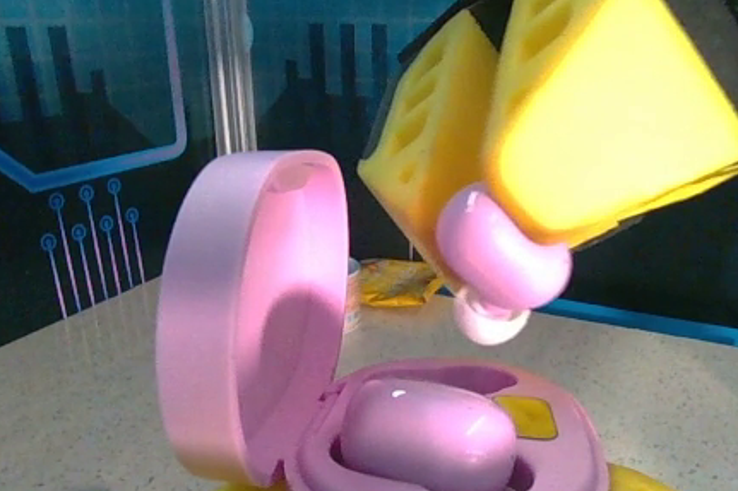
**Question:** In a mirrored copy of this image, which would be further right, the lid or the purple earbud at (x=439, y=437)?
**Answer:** the lid

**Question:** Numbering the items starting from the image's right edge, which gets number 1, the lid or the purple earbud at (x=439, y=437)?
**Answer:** the purple earbud

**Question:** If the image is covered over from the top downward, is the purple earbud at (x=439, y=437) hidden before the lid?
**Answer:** no

